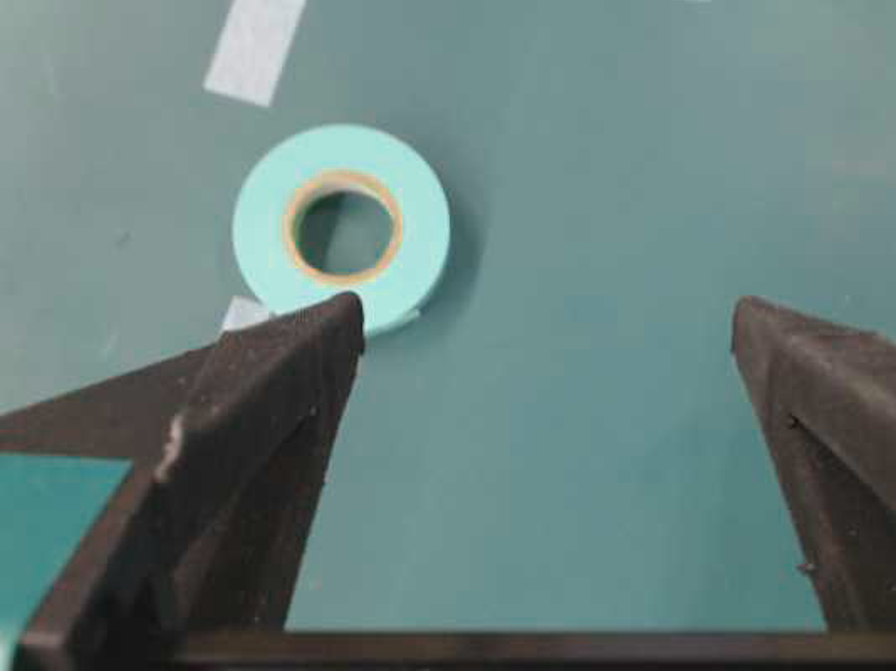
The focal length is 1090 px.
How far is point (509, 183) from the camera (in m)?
0.291
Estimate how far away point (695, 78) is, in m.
0.299
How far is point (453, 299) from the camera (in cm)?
28.4
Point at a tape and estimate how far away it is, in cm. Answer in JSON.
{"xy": [326, 160], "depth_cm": 27.7}
